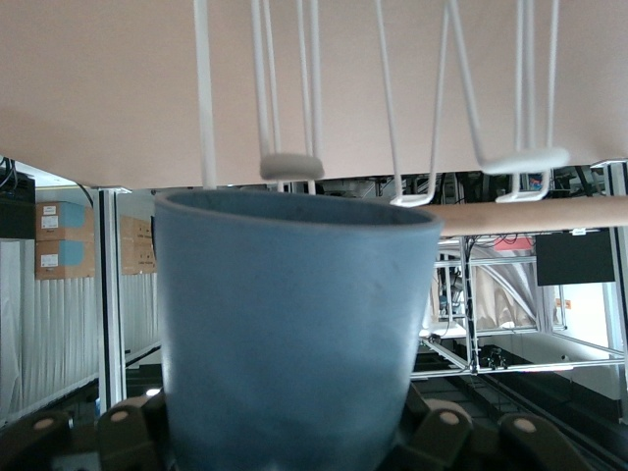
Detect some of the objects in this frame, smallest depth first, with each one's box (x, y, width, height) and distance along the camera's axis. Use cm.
- white wire rack: [194, 0, 375, 207], 11.8 cm
- black monitor: [0, 171, 35, 68], 70.7 cm

